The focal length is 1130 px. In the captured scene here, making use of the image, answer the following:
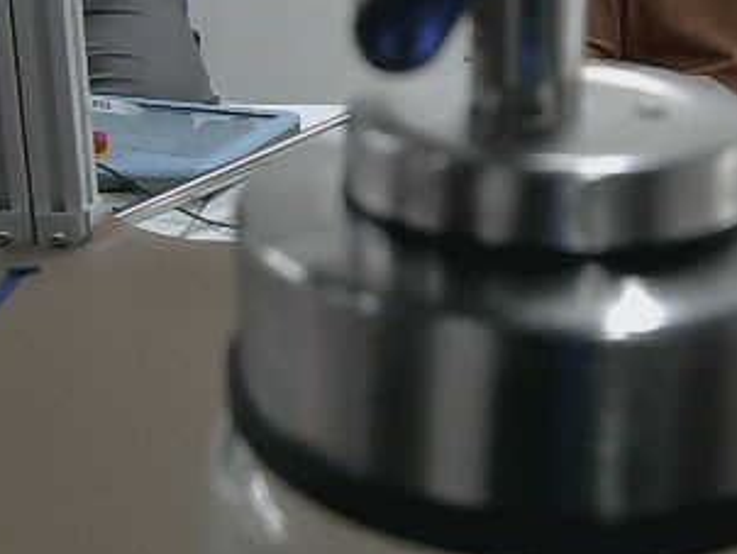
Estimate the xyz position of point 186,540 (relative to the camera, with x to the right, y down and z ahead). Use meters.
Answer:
(-0.067, 0.096, 0.429)

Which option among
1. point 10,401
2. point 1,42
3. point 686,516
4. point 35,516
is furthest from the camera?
point 1,42

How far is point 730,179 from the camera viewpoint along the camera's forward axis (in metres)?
0.271

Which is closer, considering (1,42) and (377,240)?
(377,240)

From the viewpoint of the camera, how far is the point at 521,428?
236mm

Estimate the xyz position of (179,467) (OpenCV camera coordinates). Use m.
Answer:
(-0.077, 0.077, 0.473)

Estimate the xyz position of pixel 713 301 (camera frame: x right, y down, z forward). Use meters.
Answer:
(0.081, 0.006, 0.264)

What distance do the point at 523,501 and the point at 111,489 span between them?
0.261 metres

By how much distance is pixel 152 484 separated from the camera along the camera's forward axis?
0.462 metres

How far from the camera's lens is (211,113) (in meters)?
1.216

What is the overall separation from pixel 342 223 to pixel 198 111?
98.5cm

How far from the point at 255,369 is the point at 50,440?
0.255 m

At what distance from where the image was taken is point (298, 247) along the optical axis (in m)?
0.257

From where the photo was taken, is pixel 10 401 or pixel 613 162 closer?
pixel 613 162

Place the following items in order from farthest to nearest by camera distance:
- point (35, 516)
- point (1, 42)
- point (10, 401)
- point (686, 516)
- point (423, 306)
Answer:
point (1, 42), point (10, 401), point (35, 516), point (686, 516), point (423, 306)

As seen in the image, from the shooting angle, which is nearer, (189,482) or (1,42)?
(189,482)

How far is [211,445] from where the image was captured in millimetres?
487

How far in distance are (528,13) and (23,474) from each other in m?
0.320

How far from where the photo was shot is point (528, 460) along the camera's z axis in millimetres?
239

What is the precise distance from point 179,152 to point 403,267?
34.16 inches

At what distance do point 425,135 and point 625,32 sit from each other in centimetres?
136.2

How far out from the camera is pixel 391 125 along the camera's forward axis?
25.8 centimetres

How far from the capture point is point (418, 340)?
0.771 ft
